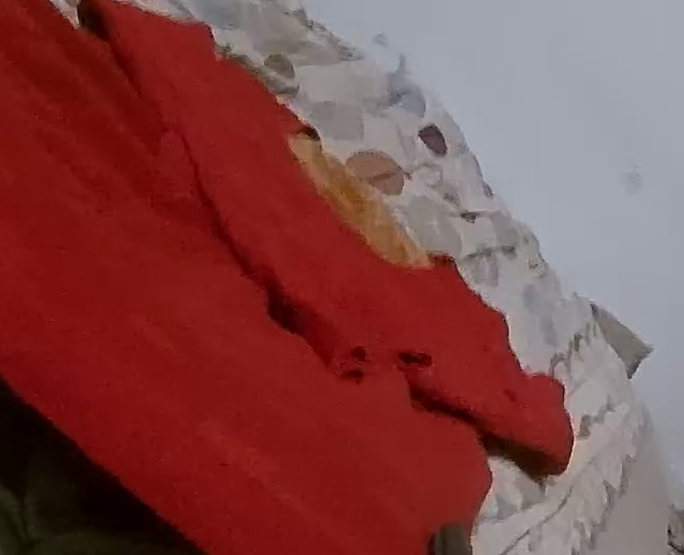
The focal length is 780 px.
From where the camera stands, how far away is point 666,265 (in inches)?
62.05

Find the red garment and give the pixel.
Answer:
(147, 262)

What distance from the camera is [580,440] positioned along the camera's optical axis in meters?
0.67

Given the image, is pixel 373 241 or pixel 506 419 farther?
pixel 373 241

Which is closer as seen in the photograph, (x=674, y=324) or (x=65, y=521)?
(x=65, y=521)

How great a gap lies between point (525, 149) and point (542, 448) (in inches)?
48.87

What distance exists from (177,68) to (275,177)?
0.11m

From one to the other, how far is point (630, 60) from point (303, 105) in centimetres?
107.6

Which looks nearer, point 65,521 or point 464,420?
point 65,521

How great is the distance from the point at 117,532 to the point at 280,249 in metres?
0.24

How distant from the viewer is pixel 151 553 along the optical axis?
7.50 inches

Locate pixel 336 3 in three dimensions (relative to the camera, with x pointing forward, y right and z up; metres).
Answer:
(1.723, -0.021, 0.627)

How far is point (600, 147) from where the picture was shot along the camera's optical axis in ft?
5.25

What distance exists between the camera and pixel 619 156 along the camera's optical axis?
159.2cm

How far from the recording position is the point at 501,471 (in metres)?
0.46

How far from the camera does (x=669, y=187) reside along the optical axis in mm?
1567

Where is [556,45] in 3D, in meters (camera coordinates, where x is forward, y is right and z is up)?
(1.610, 0.453, 0.510)

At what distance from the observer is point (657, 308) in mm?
1586
